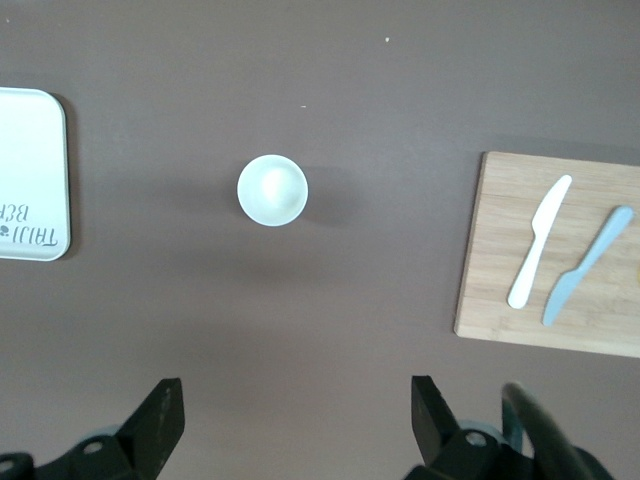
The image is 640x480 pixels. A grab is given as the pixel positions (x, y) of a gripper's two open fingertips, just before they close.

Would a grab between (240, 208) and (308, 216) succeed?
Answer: Yes

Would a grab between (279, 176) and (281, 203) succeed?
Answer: No

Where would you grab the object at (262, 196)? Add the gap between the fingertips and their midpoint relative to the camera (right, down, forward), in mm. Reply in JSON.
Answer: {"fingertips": [[274, 153], [286, 225]], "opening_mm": 90, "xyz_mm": [-52, -64, 483]}

